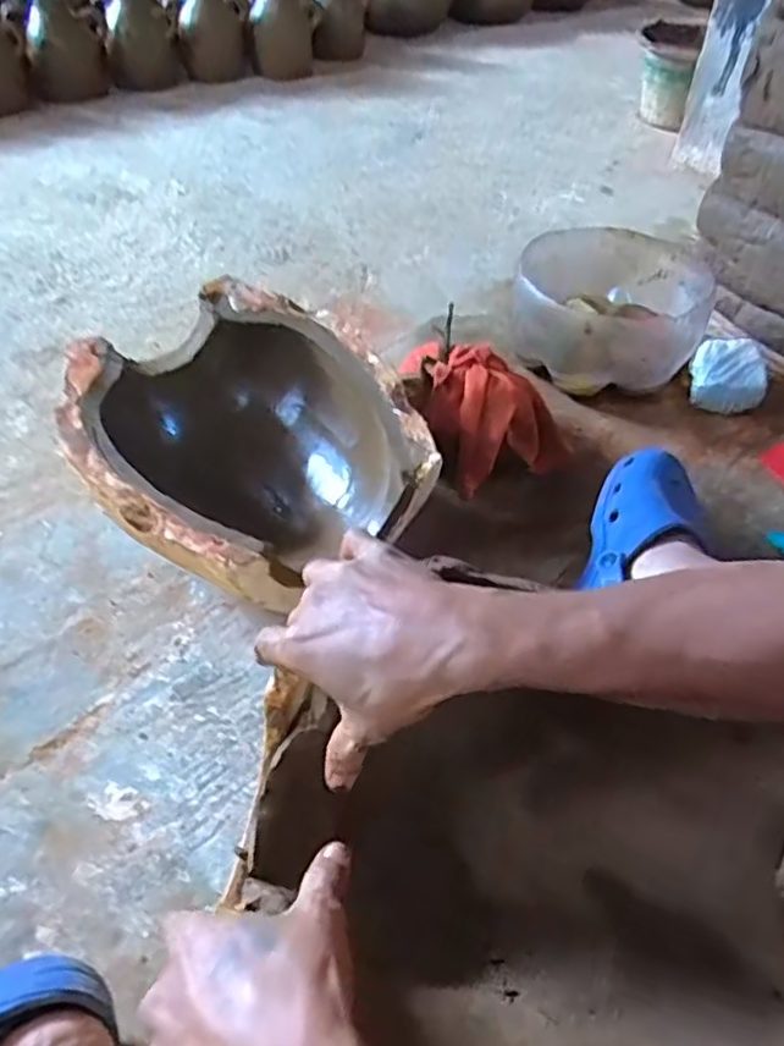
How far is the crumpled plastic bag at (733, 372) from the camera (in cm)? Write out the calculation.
Edges: (689, 376), (768, 376)
Physical size ≈ 10.0 cm
Size in the image = 768 - 689 = 79 px
Focal length ≈ 720 px
Depth = focal length * physical size / size in the image = 720 * 10.0 / 79 = 91.1 cm
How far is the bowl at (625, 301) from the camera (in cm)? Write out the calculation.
Edges: (510, 310), (713, 310)
Physical size ≈ 26.6 cm
Size in the image = 713 - 510 = 203 px
Depth = focal length * physical size / size in the image = 720 * 26.6 / 203 = 94.3 cm
